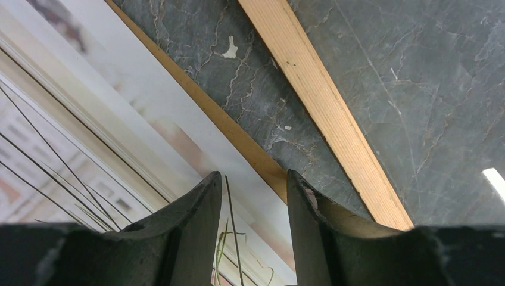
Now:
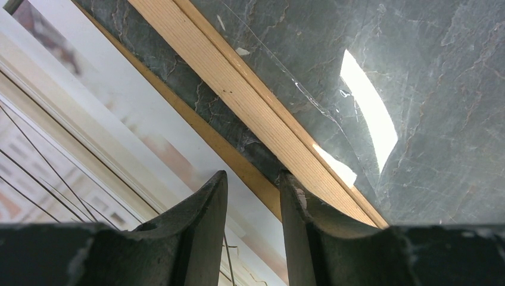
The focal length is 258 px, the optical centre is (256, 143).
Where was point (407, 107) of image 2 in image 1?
[434, 117]
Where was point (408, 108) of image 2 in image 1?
[435, 118]
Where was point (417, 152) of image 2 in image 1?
[437, 160]
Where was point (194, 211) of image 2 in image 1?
on the gripper
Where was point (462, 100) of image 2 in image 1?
[485, 114]
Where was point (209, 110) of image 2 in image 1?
[241, 105]
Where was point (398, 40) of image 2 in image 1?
[434, 52]
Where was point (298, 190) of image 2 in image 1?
on the gripper
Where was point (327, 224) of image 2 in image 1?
on the gripper
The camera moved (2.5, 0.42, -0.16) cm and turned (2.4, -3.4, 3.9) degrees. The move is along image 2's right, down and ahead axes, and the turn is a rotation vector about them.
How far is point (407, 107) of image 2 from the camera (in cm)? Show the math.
Match in image 1: (434, 117)
Lens distortion: small
With the camera's turn undone = (434, 117) rotated by (-2.4, 3.4, -3.9) degrees = (455, 114)
Disparity in x = 455 - 407 = 48 px
Pixels from centre = 455 - 256 = 199 px
Depth = (focal length * move right - pixels from centre * move ahead) / disparity = (258 * 2.5 - 199 * (-0.16)) / 48 = (645 - (-31.84)) / 48 = 676.84 / 48 = 14.1 cm
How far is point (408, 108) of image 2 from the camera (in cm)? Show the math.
Match in image 1: (435, 118)
Lens distortion: small
With the camera's turn undone = (435, 118) rotated by (-2.4, 3.4, -3.9) degrees = (456, 115)
Disparity in x = 456 - 408 = 48 px
Pixels from centre = 456 - 256 = 200 px
Depth = (focal length * move right - pixels from centre * move ahead) / disparity = (258 * 2.5 - 200 * (-0.16)) / 48 = (645 - (-32)) / 48 = 677 / 48 = 14.1 cm
